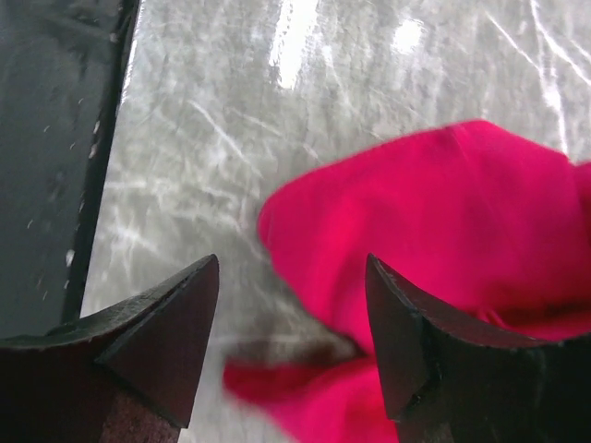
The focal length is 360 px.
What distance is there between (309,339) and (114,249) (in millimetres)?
123

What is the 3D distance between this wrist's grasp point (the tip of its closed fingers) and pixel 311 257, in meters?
0.05

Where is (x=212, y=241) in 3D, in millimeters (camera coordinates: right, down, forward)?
(-48, 12, 194)

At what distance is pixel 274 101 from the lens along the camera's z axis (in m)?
0.19

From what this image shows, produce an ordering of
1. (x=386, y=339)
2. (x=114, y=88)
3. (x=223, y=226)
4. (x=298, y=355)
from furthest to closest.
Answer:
(x=298, y=355)
(x=223, y=226)
(x=114, y=88)
(x=386, y=339)

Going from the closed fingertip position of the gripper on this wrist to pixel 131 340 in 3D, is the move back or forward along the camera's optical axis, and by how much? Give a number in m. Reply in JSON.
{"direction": "back", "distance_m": 0.075}

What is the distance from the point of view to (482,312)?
0.19 meters

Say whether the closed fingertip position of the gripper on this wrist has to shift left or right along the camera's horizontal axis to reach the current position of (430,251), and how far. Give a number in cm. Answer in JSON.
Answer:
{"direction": "right", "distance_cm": 7.5}

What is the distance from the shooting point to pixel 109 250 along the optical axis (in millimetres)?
179

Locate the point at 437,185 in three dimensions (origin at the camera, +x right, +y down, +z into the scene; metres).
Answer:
(0.074, -0.018, 0.198)

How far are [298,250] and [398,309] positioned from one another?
0.347ft

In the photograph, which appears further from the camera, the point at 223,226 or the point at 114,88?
the point at 223,226

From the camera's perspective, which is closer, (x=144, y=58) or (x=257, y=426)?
(x=144, y=58)

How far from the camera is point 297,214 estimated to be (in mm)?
195

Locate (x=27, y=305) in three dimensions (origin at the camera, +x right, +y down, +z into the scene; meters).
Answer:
(-0.130, 0.040, 0.170)

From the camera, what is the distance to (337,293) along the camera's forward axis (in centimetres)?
19.7

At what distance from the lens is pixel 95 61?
0.529 feet

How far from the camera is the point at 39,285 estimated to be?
6.70 inches

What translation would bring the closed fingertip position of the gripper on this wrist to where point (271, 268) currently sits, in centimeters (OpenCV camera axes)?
(-1.3, 0.9, 5.9)

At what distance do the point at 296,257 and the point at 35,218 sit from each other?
12.5 centimetres

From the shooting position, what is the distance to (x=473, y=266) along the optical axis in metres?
0.19

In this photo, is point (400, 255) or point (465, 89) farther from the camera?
point (465, 89)

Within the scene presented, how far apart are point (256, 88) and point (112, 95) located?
2.68 inches

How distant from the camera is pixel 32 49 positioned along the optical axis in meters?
0.15

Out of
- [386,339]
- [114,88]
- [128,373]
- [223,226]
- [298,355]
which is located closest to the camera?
[128,373]

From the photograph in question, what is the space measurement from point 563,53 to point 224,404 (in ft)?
1.04
